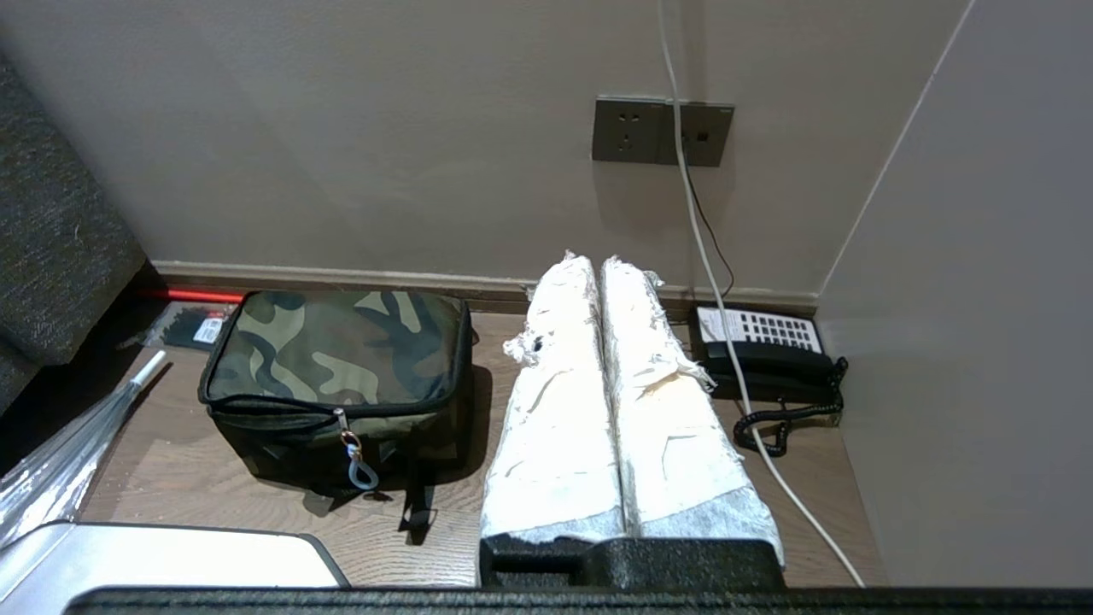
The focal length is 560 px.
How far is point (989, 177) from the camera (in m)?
0.560
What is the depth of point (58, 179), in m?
0.759
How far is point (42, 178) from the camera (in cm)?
73.6
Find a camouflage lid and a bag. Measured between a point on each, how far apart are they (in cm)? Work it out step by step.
Camouflage lid: at (320, 347), depth ≈ 71.6 cm
Bag: at (336, 389), depth ≈ 68.1 cm
Gap across the image ≈ 6.0 cm
Depth gap = 71.6 - 68.1 = 3.5 cm
Straight-line distance = sqrt(gap across the image^2 + depth gap^2) = sqrt(6.0^2 + 3.5^2) = 6.9 cm
